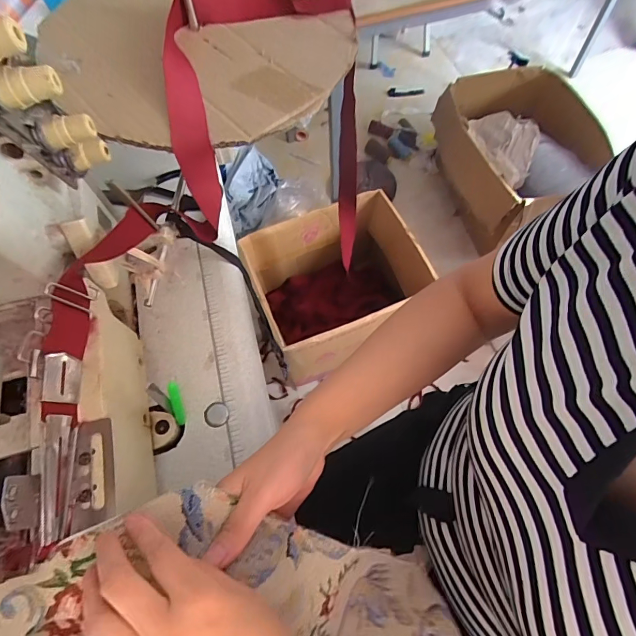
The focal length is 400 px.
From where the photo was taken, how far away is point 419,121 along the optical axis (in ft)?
4.601

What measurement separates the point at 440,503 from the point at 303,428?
19.3 cm

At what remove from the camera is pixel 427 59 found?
148.8 centimetres

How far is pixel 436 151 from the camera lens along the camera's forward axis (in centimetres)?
134.5

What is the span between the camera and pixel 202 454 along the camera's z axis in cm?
38.8

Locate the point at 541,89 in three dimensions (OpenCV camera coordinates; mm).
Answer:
(655, -671, 1168)

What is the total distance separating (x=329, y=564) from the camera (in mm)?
275

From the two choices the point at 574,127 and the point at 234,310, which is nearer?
the point at 234,310

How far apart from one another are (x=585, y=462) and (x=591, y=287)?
97 millimetres

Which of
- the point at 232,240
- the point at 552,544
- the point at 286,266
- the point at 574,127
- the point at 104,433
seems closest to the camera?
the point at 552,544

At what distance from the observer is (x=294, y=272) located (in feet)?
3.789

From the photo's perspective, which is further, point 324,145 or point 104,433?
point 324,145

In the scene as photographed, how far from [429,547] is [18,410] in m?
0.406

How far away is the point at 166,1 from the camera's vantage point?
46.0 cm

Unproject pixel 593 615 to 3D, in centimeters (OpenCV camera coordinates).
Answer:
(13.4, 14.4, 19.3)

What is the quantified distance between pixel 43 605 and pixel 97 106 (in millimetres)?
407

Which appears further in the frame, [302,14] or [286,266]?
[286,266]

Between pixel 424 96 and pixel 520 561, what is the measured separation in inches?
61.33

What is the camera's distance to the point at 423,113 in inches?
56.13

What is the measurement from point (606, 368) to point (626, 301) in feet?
0.122

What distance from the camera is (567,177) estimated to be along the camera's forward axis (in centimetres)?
105.9

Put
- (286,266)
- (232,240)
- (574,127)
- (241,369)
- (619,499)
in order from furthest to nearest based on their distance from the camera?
1. (574,127)
2. (286,266)
3. (232,240)
4. (241,369)
5. (619,499)

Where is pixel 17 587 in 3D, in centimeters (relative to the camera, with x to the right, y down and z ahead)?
(-19.5, 17.5, 25.8)
